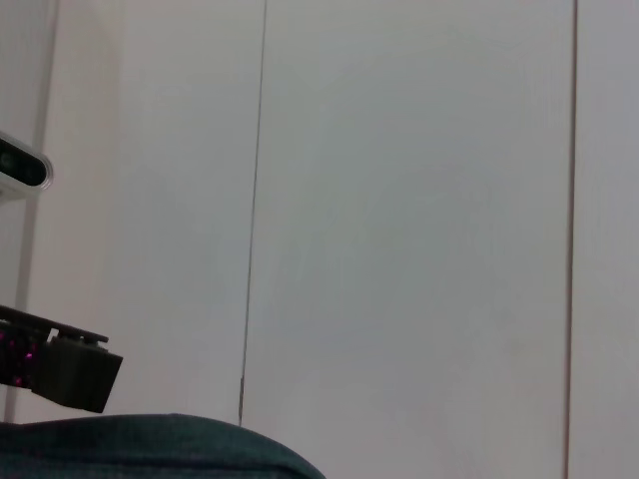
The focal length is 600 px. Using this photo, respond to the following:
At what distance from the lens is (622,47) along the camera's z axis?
39.5 centimetres

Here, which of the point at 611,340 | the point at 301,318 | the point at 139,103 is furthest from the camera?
the point at 139,103

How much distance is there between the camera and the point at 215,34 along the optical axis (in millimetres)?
705

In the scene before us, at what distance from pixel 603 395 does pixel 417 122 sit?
250mm

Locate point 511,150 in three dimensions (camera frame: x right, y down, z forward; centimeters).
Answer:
(13.6, -6.7, 44.6)

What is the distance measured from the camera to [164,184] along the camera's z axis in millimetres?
754

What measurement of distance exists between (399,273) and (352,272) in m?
0.050

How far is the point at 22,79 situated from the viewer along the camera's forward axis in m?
1.049

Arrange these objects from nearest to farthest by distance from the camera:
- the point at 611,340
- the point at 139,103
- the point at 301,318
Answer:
1. the point at 611,340
2. the point at 301,318
3. the point at 139,103

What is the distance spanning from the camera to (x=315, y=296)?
56.9 centimetres

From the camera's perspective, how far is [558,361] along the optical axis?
16.36 inches

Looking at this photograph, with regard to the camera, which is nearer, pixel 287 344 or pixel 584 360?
pixel 584 360

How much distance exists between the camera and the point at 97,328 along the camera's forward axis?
838mm

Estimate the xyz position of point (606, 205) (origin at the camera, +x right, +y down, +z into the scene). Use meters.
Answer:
(0.182, -0.024, 0.397)

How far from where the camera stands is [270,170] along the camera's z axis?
2.045 ft

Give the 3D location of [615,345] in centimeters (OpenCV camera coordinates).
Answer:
(18.4, 6.7, 38.9)

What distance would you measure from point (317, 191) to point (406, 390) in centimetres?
20.3

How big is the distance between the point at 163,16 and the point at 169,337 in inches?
16.06

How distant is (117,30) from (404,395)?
2.177 ft

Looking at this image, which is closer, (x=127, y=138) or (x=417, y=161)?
(x=417, y=161)

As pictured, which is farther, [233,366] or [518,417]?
[233,366]

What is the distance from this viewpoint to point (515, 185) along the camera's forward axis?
44.3 cm

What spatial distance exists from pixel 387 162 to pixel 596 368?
23.2 centimetres
